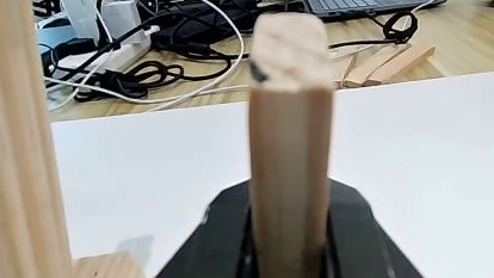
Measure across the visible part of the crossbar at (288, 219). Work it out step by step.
Actual size ≈ 1.3 cm
Endpoints: (252, 219), (326, 221)
Size in pixels = √((326 - 252)² + (221 - 219)²) = 74 px
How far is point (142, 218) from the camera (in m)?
0.247
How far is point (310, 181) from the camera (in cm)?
6.1
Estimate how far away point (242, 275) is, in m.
0.061
